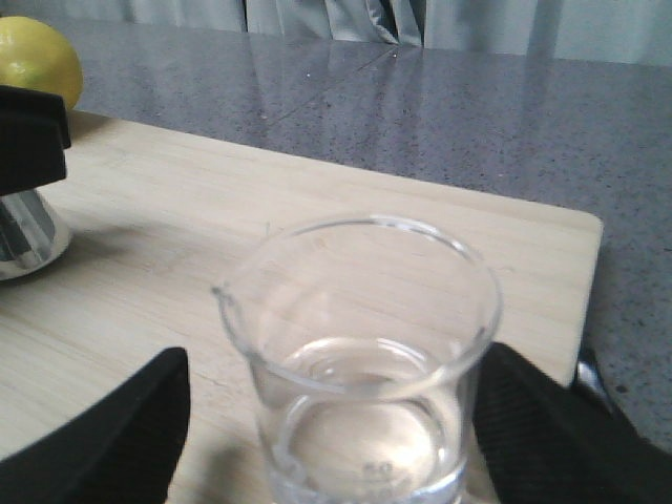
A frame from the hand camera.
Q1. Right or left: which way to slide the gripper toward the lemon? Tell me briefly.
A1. Pretty sure it's left.

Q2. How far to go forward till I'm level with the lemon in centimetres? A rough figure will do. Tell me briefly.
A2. Close to 20 cm.

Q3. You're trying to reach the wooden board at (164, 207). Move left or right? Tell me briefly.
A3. That's left.

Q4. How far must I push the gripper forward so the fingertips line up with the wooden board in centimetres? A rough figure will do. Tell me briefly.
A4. 13 cm in the pointing direction.

